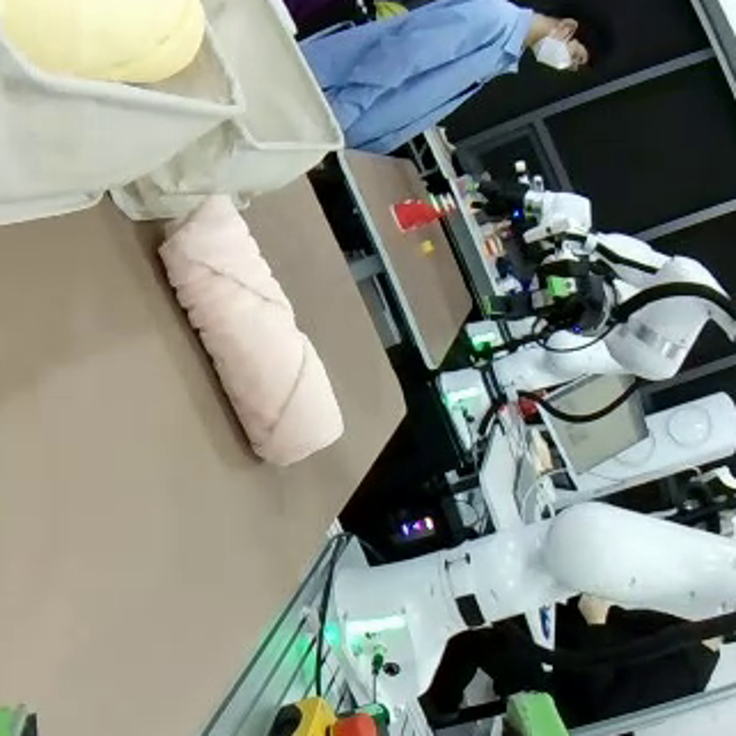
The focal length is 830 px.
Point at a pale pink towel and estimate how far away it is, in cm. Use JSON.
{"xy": [273, 377], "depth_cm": 62.9}
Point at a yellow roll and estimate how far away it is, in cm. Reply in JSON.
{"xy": [81, 8], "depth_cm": 38.7}
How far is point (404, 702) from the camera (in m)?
1.064
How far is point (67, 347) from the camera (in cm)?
49.6
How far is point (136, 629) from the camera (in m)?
0.468
